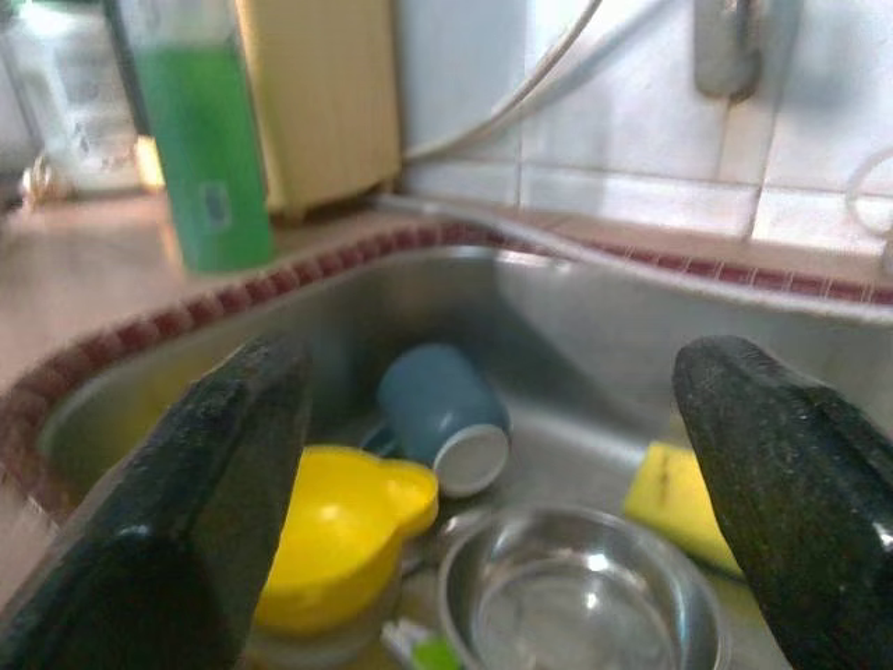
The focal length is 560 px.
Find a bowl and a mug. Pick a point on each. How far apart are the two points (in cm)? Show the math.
Bowl: at (579, 600), depth ≈ 32.6 cm
Mug: at (440, 412), depth ≈ 38.2 cm
Offset across the image ≈ 13.1 cm
Depth offset = 38.2 − 32.6 = 5.6 cm
Distance = √(offset across the image² + depth offset²) = √(13.1² + 5.6²) = 14.2 cm
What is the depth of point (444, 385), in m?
0.398
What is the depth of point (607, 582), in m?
0.335
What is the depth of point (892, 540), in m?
0.056
